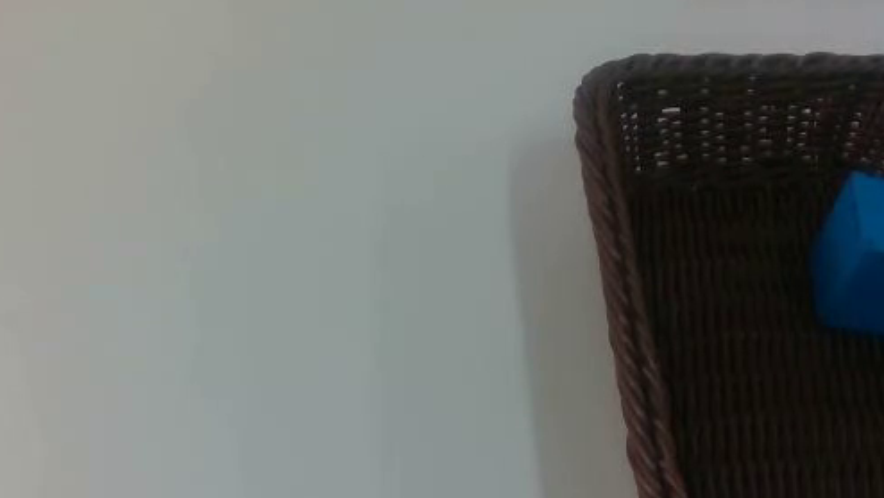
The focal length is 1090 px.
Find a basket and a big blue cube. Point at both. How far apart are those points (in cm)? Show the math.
Basket: at (618, 321), depth ≈ 43.8 cm
Big blue cube: at (870, 258), depth ≈ 46.6 cm
Gap in the image plane ≈ 11.6 cm
Depth gap = 46.6 - 43.8 = 2.8 cm
Total distance = √(gap in the image plane² + depth gap²) = √(11.6² + 2.8²) = 11.9 cm
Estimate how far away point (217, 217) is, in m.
0.58
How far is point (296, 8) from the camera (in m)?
0.70
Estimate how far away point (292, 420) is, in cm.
49.1
